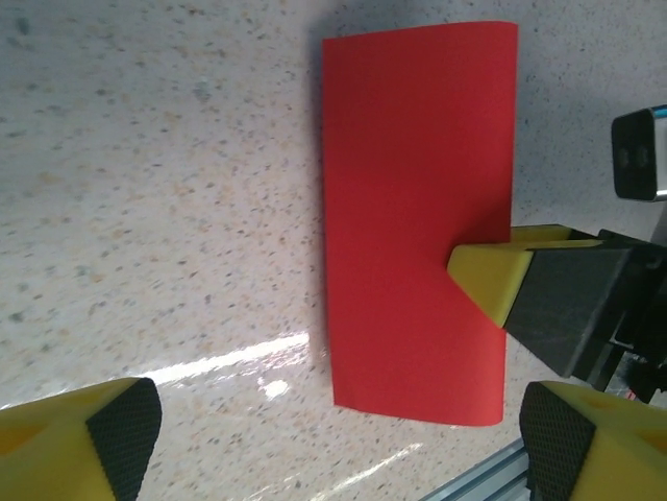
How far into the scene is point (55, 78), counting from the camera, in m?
0.149 m
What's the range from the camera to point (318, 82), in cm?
21.0 cm
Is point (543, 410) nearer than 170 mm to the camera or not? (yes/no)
Yes
